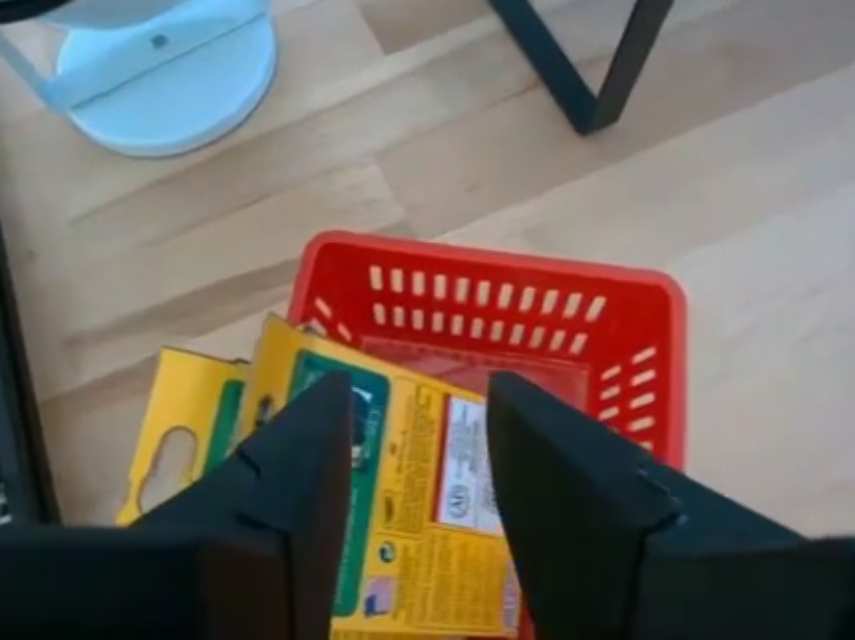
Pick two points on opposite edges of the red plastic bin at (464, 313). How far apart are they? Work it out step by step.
Physical span ≈ 11.4 cm
Edge pixels: (314, 238), (685, 376)
Span in the image = sqrt((685 - 314)^2 + (376 - 238)^2) = 396 px
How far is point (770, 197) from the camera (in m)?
0.252
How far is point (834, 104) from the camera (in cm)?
26.4
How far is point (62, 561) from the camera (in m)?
0.035
